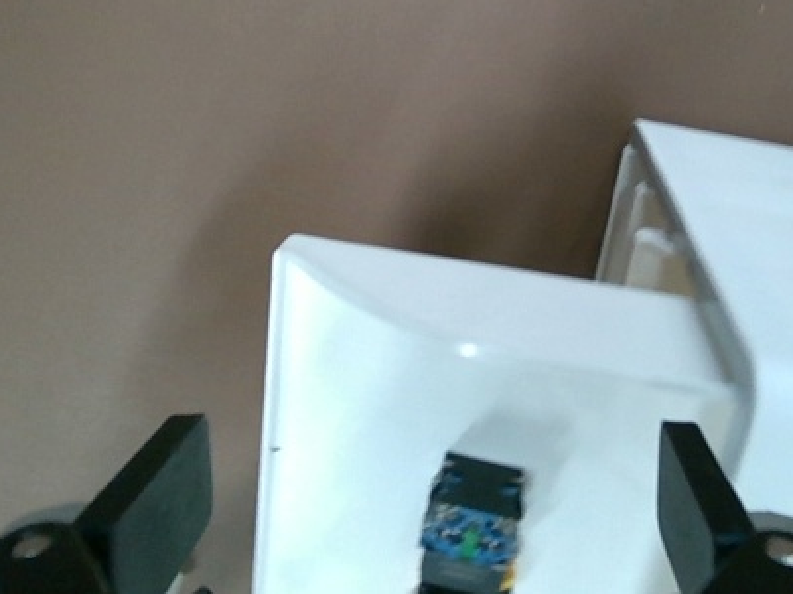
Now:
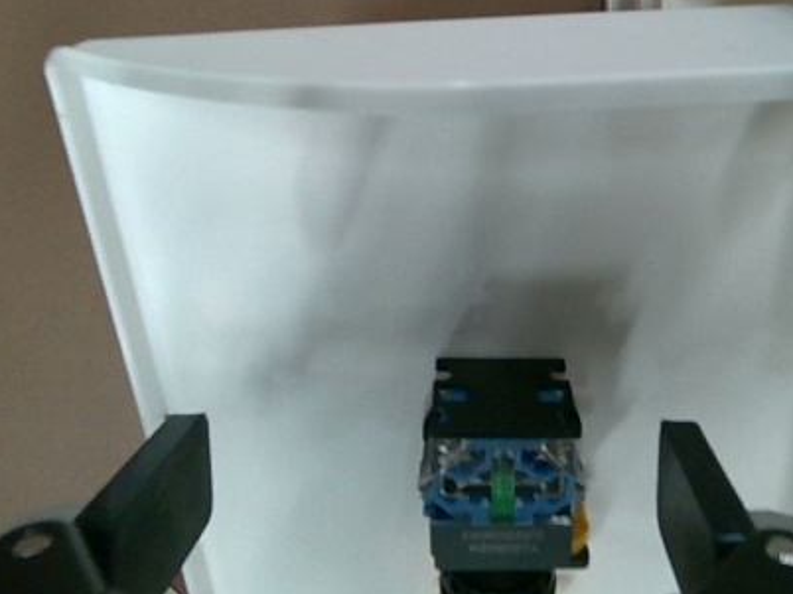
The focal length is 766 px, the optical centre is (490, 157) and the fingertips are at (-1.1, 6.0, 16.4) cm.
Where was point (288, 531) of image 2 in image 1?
[325, 538]
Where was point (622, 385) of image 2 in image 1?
[555, 492]
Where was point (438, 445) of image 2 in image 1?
[439, 505]
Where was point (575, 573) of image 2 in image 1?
out of view
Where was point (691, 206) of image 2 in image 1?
[613, 405]
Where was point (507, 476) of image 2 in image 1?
[474, 534]
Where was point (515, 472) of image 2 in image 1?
[479, 532]
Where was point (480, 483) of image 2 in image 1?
[457, 534]
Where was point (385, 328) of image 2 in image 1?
[420, 427]
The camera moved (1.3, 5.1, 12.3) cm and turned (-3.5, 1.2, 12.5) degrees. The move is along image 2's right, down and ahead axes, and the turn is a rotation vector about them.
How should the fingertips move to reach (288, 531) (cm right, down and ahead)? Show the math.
Same point in image 1: (325, 538)
Lens distortion: small
Without the rotation = (325, 538) rotated by (3.5, -1.2, -12.5) degrees = (393, 510)
Parallax in x = 393 - 288 = 105 px
Pixels from centre = 393 - 490 = -97 px
Depth = (focal length × move right - pixels from centre × move ahead) / parallax = (766 × 1.3 - (-97) × 12.3) / 105 = (995.8 - (-1193.1)) / 105 = 2188.9 / 105 = 20.8 cm
Right of the camera = (x - centre x) × depth / focal length = (288 - 490) × 20.8 / 766 = -5.5 cm
Down from the camera = (y - centre y) × depth / focal length = (531 - 157) × 20.8 / 766 = 10.2 cm
From the fingertips = (right, down, depth) - fingertips = (-5.5, 10.2, 20.8) - (-1.1, 6.0, 16.4) = (-4.4, 4.2, 4.4) cm
Between the fingers? no
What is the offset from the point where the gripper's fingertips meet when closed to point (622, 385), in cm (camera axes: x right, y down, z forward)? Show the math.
Same point in image 1: (555, 492)
Lens distortion: small, but the shift is too small to rely on once the turn is undone
Estimated depth ≈ 18.8 cm
Right of the camera = (x - centre x) × depth / focal length = (622 - 490) × 18.8 / 766 = 3.2 cm
Down from the camera = (y - centre y) × depth / focal length = (385 - 157) × 18.8 / 766 = 5.6 cm
From the fingertips = (right, down, depth) - fingertips = (3.2, 5.6, 18.8) - (-1.1, 6.0, 16.4) = (4.3, -0.4, 2.4) cm
Between the fingers? no
